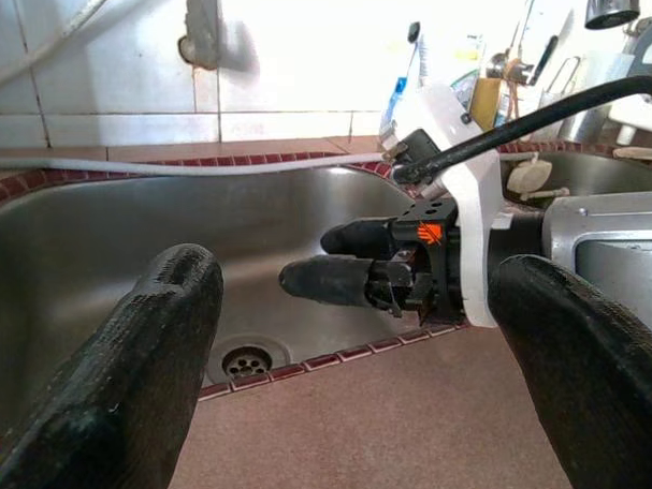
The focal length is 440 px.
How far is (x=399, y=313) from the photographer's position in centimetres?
20.1

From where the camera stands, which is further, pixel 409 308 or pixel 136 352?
pixel 409 308

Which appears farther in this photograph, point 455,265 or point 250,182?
point 250,182

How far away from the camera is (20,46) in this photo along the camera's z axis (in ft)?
1.383

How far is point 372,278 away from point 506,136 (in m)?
0.089

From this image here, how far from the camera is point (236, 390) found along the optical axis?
20.3cm

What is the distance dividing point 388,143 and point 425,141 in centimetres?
1.7

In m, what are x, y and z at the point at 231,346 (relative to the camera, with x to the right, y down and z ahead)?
(-0.099, 0.108, 0.451)

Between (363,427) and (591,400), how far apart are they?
14.0 centimetres

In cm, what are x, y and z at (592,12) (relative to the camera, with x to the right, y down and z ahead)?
(30.1, -26.3, 47.7)

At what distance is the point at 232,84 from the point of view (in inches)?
20.71

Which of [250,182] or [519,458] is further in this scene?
[250,182]

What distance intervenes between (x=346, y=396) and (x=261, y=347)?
0.859ft

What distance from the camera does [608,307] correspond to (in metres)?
0.072

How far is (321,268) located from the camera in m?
0.230

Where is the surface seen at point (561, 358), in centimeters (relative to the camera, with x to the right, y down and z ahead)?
(4.2, 2.0, 7.5)

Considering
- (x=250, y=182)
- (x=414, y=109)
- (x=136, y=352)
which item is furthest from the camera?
(x=250, y=182)

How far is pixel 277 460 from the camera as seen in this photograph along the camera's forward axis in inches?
6.87

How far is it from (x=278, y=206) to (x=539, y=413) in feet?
1.499

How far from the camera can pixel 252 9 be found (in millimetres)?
499

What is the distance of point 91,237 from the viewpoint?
436 millimetres

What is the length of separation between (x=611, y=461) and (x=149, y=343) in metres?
0.072

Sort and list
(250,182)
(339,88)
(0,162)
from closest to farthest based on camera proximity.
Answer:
(0,162) → (250,182) → (339,88)
